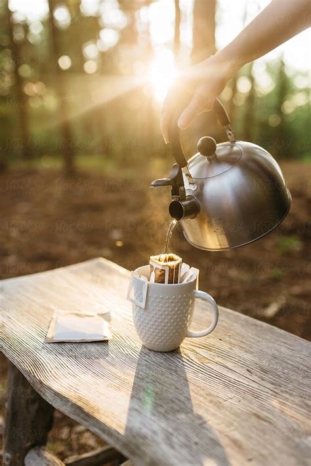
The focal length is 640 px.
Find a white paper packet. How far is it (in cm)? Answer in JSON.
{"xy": [79, 326], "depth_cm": 95.5}
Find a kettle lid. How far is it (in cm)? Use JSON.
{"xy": [213, 158], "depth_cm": 91.3}
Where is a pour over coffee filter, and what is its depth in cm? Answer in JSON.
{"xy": [165, 269], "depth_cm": 88.6}
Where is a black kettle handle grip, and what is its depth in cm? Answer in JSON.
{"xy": [177, 132], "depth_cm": 85.4}
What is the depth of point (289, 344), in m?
0.931
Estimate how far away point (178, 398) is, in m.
0.795
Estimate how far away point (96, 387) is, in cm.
81.5
